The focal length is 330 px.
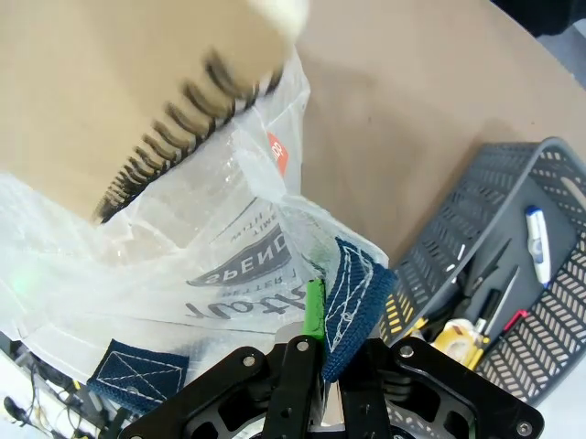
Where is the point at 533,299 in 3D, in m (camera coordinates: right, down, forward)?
(0.302, 0.095, 0.345)

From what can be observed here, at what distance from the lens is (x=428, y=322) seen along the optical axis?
1.136 feet

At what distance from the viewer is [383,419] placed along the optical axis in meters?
0.072

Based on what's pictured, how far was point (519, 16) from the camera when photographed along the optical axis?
28.1cm

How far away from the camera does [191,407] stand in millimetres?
79

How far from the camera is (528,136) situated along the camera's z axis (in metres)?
0.318

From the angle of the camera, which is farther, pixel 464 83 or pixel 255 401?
pixel 464 83

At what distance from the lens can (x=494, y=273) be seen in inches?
13.43

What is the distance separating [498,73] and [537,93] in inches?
2.34

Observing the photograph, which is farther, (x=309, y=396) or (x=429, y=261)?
(x=429, y=261)

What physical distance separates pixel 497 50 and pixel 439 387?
14.94 inches

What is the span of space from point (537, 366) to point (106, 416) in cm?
73.0

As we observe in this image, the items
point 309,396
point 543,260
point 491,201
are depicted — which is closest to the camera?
point 309,396

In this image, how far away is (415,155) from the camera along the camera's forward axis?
1.101 feet

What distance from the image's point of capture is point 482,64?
0.997 feet

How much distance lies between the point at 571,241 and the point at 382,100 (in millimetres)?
296

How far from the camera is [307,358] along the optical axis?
0.098m

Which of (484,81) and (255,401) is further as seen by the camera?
(484,81)

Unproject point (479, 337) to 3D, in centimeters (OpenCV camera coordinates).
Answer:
(21.5, 13.3, 33.9)

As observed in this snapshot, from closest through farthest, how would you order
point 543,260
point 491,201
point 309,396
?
point 309,396 → point 491,201 → point 543,260

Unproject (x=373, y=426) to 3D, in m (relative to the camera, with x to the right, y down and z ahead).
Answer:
(0.019, 0.050, 0.070)

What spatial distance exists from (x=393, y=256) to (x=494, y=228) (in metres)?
0.124

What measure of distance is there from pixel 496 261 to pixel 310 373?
33.6 centimetres
